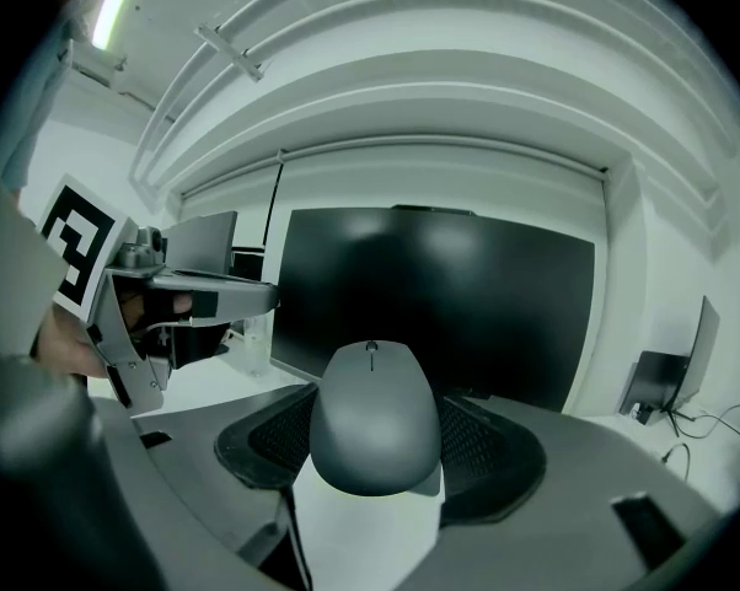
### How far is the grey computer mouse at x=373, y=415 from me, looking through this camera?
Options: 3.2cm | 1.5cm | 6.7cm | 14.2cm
6.7cm

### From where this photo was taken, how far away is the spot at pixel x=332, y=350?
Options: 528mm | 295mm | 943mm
295mm

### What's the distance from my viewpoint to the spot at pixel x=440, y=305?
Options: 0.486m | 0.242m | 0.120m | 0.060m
0.242m

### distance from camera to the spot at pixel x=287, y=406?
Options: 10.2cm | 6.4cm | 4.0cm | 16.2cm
6.4cm

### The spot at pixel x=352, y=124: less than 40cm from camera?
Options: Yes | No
No

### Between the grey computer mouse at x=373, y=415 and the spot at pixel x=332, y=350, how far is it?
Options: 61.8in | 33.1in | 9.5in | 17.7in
9.5in

